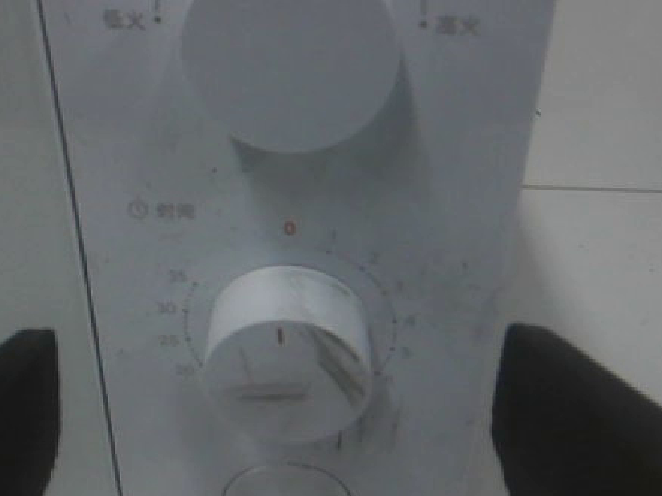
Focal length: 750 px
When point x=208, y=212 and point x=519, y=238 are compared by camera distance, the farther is point x=519, y=238.
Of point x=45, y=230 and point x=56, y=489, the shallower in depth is point x=45, y=230.
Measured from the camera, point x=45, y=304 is 17.1 cm away.
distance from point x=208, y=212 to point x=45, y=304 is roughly 4.8 cm
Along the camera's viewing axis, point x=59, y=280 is 16.7 cm out.
